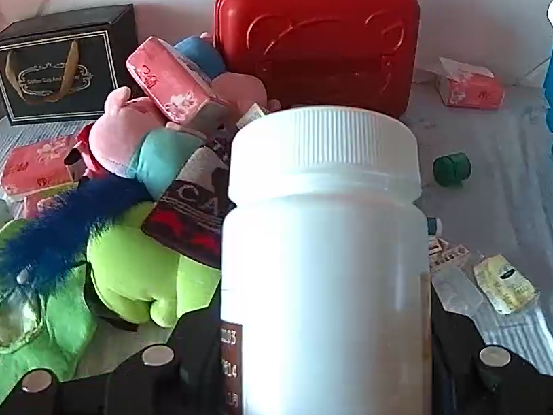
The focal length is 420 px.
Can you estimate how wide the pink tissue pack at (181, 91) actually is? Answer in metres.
0.059
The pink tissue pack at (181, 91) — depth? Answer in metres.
0.421
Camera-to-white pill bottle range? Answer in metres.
0.081
